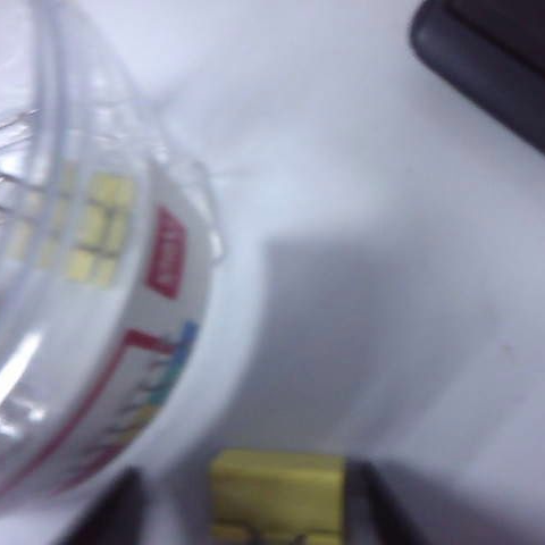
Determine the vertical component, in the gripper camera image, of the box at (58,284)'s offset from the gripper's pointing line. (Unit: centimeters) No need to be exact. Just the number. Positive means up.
+5
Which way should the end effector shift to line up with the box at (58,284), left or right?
left
